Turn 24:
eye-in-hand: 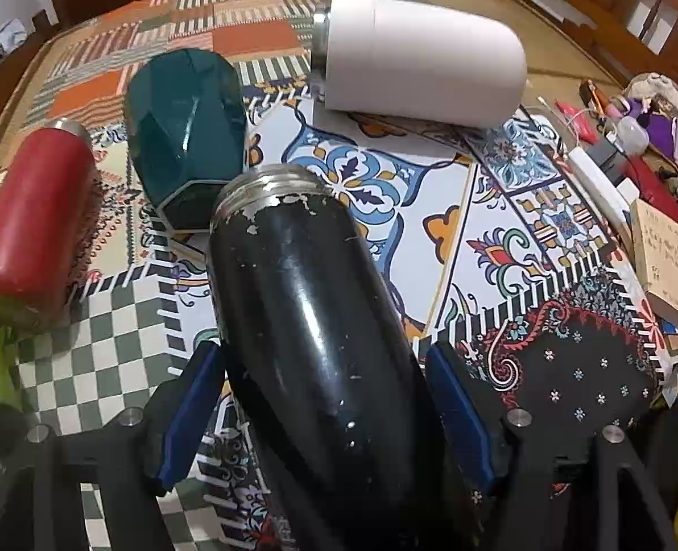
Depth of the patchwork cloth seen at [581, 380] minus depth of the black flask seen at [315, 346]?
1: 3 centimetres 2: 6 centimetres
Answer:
2
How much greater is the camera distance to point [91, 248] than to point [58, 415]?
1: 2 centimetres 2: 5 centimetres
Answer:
2
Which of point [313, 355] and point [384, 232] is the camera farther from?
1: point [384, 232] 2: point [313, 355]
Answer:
1
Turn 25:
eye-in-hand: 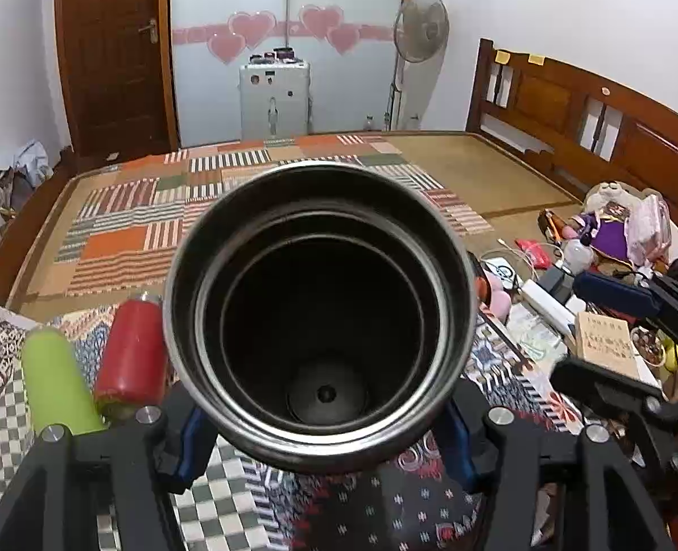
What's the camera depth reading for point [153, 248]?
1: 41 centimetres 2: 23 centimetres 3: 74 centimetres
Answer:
3
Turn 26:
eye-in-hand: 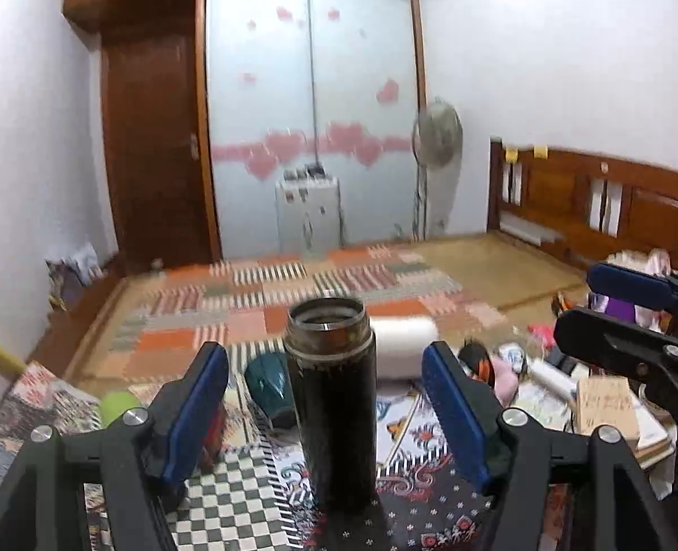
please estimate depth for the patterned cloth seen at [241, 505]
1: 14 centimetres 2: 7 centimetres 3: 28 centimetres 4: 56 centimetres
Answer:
3
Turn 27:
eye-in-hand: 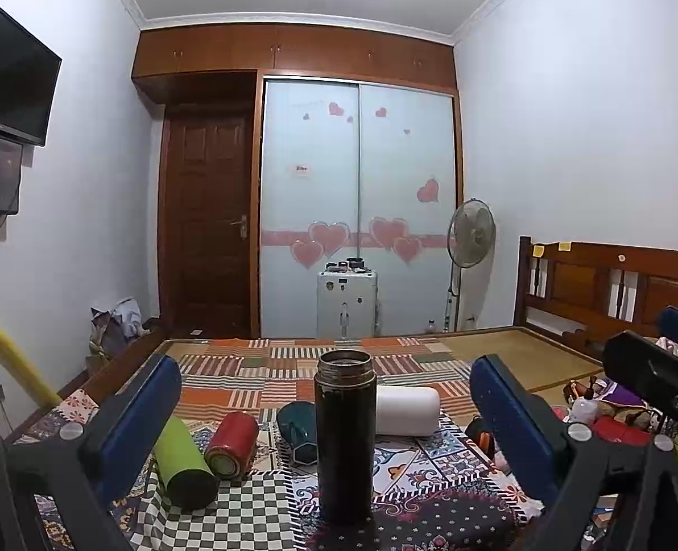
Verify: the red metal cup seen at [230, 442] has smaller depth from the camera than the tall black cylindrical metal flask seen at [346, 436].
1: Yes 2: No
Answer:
2
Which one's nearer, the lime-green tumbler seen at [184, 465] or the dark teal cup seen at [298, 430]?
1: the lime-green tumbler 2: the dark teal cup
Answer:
1
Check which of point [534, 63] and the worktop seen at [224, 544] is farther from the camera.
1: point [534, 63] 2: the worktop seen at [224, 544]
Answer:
1
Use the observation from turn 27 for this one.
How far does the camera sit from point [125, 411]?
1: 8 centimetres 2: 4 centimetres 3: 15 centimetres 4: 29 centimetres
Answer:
1
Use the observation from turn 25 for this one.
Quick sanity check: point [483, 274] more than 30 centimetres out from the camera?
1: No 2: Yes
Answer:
2
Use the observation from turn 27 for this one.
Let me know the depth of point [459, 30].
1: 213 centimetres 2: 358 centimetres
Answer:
1
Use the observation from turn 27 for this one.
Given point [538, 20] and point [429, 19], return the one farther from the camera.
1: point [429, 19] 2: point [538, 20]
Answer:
1
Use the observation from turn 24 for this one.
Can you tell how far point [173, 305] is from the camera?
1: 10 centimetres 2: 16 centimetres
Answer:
2
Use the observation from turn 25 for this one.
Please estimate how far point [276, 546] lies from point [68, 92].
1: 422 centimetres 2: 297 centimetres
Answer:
2
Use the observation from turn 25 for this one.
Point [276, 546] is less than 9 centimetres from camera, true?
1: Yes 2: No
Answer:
2
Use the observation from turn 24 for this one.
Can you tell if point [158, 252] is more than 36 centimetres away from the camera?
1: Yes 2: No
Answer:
2
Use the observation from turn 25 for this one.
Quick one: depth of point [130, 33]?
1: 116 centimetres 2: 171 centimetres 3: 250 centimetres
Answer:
2
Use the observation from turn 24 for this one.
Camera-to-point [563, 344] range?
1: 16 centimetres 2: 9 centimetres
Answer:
1
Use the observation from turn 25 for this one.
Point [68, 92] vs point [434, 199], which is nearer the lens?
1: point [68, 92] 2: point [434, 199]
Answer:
2
